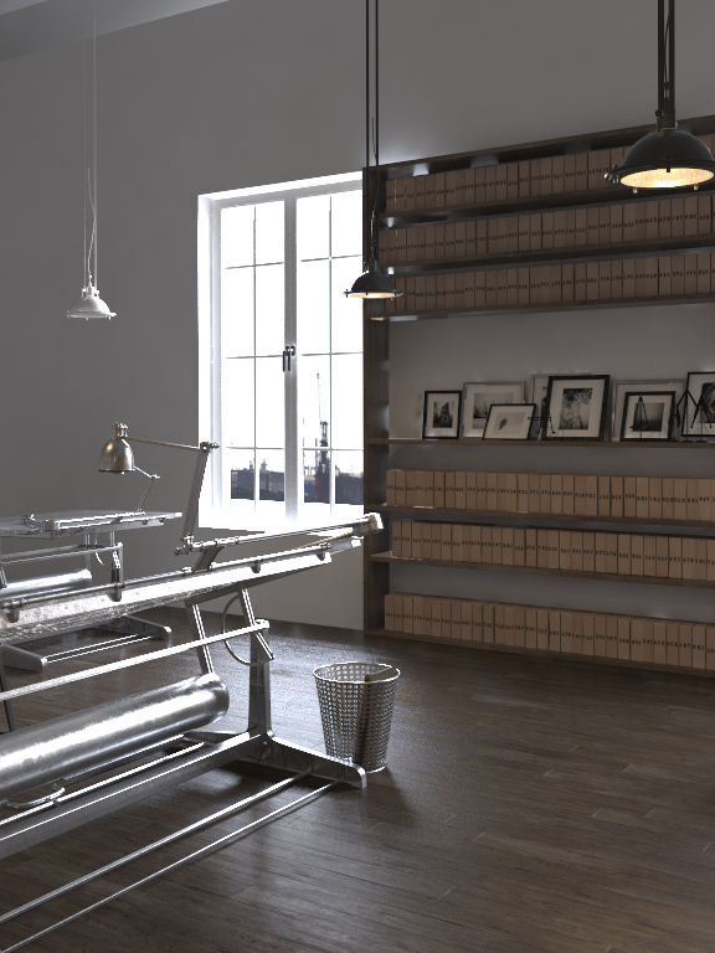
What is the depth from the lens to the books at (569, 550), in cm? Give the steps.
Edges: (570, 531), (570, 569)
True span across the line of sight ≈ 22.8 cm
Span in pixels = 569 − 531 = 38 px
Focal length ≈ 1100 px
Distance = focal length × true span / span in pixels = 1100 × 22.8 / 38 = 660.0 cm
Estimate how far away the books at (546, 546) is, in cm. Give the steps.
Edges: (548, 529), (547, 567)
True span across the line of sight ≈ 22.8 cm
Span in pixels = √((548 − 547)² + (567 − 529)²) = 38 px
Distance = focal length × true span / span in pixels = 1100 × 22.8 / 38 = 660.0 cm
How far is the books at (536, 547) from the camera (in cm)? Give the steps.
Edges: (536, 529), (536, 567)
True span across the line of sight ≈ 22.9 cm
Span in pixels = 567 − 529 = 38 px
Distance = focal length × true span / span in pixels = 1100 × 22.9 / 38 = 662.9 cm
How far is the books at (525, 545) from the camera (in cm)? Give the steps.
Edges: (525, 529), (524, 566)
True span across the line of sight ≈ 22.2 cm
Span in pixels = √((525 − 524)² + (566 − 529)²) = 37 px
Distance = focal length × true span / span in pixels = 1100 × 22.2 / 37 = 660.0 cm
